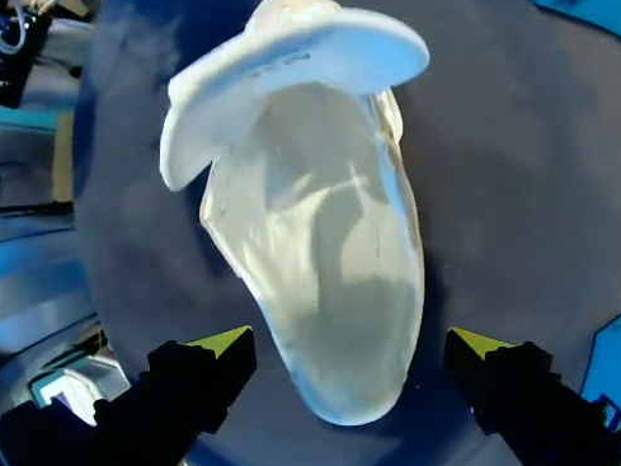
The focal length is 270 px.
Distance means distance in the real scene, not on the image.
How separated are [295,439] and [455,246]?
274mm

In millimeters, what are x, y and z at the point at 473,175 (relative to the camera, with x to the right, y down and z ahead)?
(129, -47, 183)

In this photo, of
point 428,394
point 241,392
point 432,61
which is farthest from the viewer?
point 241,392

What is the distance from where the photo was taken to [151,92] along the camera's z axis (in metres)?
0.229

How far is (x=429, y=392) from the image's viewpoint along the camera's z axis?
0.209 metres

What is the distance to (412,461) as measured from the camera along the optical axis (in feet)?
0.731

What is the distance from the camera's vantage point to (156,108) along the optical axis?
22.9 centimetres

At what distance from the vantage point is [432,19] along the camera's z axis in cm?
17.0

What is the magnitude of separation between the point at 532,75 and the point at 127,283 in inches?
19.14

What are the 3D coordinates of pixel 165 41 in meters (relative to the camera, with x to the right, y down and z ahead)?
(-0.183, -0.222, 0.221)

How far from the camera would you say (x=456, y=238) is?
0.191 m

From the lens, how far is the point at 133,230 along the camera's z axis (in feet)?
0.811

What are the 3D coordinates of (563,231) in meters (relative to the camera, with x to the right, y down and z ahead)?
(0.235, -0.002, 0.168)

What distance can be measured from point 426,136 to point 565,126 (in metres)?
0.160

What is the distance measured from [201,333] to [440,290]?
0.756 feet

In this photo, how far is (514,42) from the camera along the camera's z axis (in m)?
0.154

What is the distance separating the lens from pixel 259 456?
25.9 centimetres

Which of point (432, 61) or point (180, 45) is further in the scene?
point (180, 45)

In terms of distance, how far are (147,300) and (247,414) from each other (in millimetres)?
168

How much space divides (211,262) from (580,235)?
0.363 metres

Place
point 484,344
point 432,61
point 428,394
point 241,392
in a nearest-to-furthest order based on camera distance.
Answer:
point 484,344, point 432,61, point 428,394, point 241,392

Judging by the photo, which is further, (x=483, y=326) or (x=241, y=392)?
(x=241, y=392)

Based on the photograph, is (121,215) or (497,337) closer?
(497,337)
